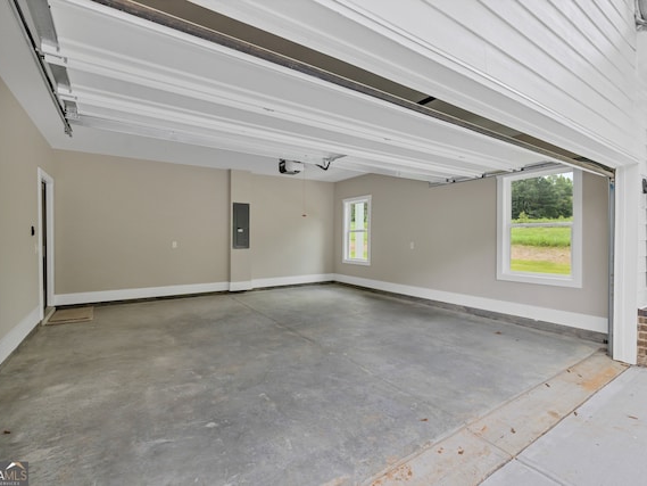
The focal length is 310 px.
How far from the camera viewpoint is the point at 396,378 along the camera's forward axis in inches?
111

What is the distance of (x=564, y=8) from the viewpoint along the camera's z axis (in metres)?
2.03

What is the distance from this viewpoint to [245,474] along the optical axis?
167 centimetres

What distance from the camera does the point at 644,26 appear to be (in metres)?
3.04

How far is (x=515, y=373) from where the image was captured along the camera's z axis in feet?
9.65

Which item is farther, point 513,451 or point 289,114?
point 289,114

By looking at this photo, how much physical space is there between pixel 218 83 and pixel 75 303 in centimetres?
546

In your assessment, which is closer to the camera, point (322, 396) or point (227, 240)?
point (322, 396)

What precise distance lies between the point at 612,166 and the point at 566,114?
1780mm

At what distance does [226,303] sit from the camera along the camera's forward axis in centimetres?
582

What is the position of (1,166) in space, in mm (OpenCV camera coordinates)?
(-3091, -731, 2910)

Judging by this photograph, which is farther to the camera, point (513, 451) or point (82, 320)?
point (82, 320)

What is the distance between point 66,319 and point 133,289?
4.45 ft

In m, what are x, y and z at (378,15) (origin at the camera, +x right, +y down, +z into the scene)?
(0.20, -0.84, 1.15)

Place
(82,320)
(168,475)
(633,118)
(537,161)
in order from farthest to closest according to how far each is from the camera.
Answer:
(82,320), (537,161), (633,118), (168,475)

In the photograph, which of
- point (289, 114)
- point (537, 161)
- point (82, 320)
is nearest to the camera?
point (289, 114)

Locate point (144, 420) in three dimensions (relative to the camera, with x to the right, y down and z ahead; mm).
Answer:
(-1251, 1241, 2135)

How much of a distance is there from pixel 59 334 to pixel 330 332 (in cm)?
352

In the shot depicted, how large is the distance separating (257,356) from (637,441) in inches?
119

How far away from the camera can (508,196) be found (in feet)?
15.4

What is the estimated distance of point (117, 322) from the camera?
4497 millimetres

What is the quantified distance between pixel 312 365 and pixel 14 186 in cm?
367

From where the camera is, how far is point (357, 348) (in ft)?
11.6
